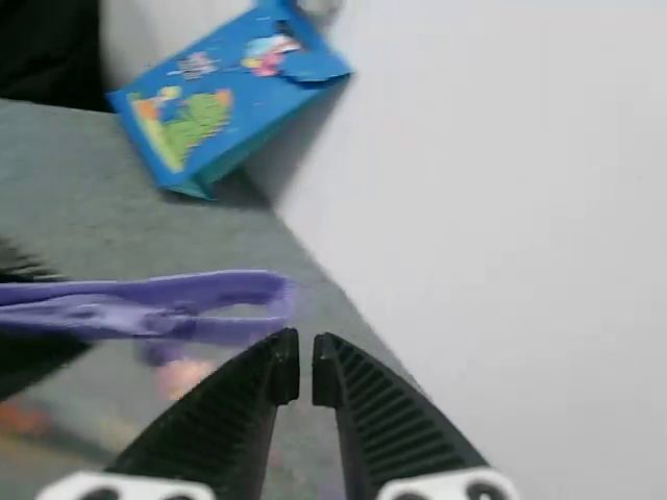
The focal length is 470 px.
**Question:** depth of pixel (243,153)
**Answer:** 564mm.

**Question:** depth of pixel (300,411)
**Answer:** 413mm.

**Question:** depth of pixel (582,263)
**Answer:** 430mm.

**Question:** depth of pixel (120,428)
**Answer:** 328mm.

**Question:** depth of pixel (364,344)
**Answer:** 519mm.

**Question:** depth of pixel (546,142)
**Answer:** 442mm.

